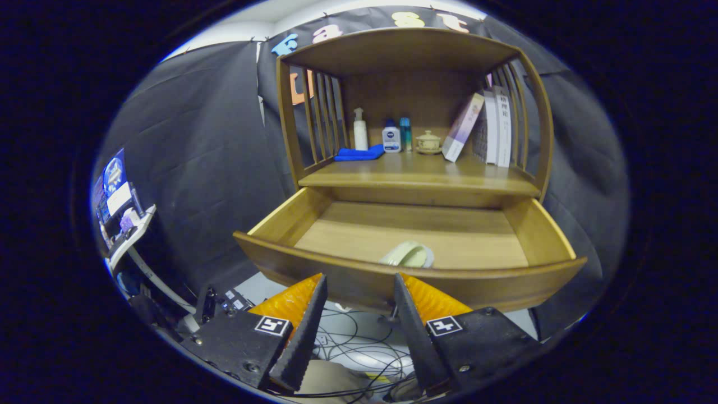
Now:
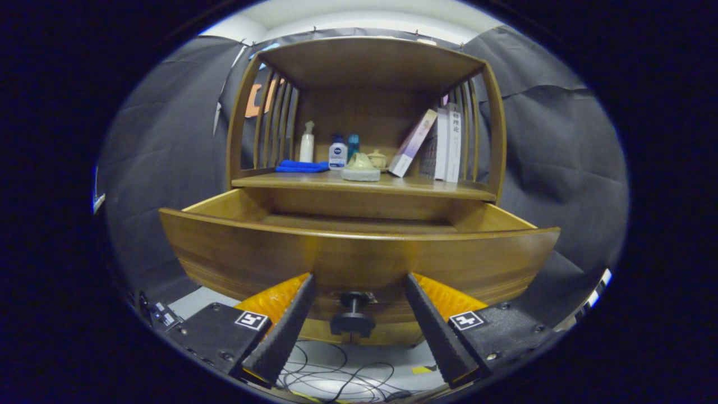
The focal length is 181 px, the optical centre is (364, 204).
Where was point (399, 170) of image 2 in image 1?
[451, 156]
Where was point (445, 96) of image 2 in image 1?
[489, 75]
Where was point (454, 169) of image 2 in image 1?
[505, 154]
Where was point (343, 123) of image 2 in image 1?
[390, 104]
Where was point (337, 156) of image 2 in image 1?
[391, 140]
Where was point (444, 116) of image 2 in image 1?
[491, 99]
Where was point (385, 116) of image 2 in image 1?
[433, 96]
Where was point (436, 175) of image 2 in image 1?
[488, 159]
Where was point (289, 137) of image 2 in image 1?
[340, 124]
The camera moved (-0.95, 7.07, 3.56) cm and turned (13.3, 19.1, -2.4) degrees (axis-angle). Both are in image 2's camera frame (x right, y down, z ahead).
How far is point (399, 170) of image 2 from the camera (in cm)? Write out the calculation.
Same point in image 1: (451, 156)
Lens distortion: too large to triangulate
Depth ≈ 46.2 cm
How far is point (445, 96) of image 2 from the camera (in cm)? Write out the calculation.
Same point in image 1: (489, 75)
Lens distortion: too large to triangulate
Depth ≈ 48.6 cm
